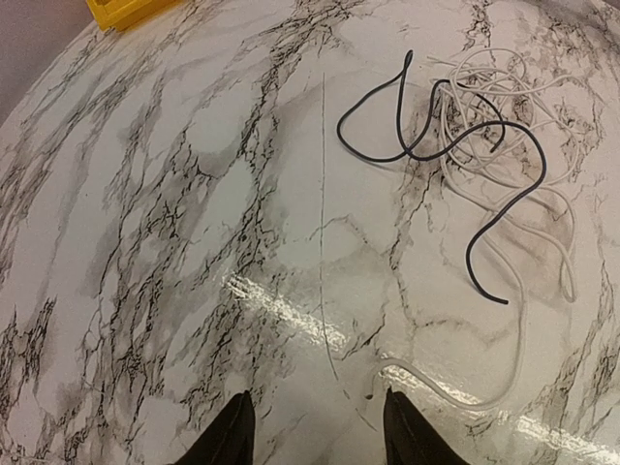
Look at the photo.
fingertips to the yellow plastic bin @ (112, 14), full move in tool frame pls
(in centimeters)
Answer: It's 22.1 centimetres left, 20.4 centimetres up and 26.2 centimetres forward.
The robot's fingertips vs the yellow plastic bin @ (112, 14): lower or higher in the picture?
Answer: In the picture, the robot's fingertips appear lower than the yellow plastic bin @ (112, 14).
